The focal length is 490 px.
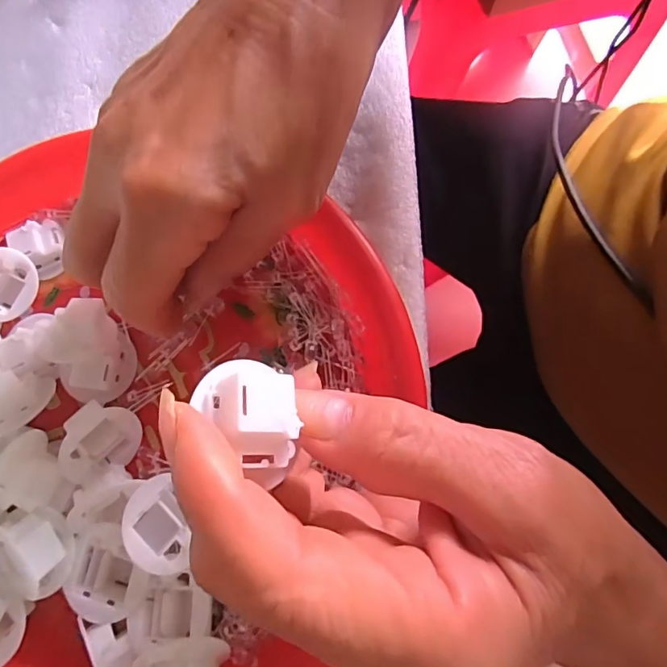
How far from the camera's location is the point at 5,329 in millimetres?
201

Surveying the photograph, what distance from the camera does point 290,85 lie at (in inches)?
4.70

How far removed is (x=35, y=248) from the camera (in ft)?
0.672

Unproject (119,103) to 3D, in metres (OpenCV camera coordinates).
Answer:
(-0.062, -0.066, 0.126)

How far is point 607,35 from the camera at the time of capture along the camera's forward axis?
2.524ft

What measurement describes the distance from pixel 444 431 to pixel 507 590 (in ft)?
0.113

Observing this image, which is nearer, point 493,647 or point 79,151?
point 493,647

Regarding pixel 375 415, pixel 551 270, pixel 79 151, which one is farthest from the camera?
pixel 551 270

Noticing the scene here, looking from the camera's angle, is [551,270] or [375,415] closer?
[375,415]

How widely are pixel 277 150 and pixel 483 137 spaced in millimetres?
466

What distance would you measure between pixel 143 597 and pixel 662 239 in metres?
0.300

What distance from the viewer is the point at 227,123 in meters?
0.114

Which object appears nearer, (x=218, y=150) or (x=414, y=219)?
(x=218, y=150)

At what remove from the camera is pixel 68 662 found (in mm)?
194

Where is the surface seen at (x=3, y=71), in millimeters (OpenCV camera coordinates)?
(-184, -146, 233)

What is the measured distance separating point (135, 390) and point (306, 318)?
8.1cm

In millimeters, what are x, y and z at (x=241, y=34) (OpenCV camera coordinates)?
(-24, -77, 115)

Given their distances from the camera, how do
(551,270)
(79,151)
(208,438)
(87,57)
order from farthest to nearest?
1. (551,270)
2. (87,57)
3. (79,151)
4. (208,438)

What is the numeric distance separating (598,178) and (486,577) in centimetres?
30.8

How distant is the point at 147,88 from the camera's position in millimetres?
123

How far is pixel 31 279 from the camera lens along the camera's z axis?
0.670 ft

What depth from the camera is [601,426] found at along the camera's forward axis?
33.6cm

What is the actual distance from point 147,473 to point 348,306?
0.355 ft
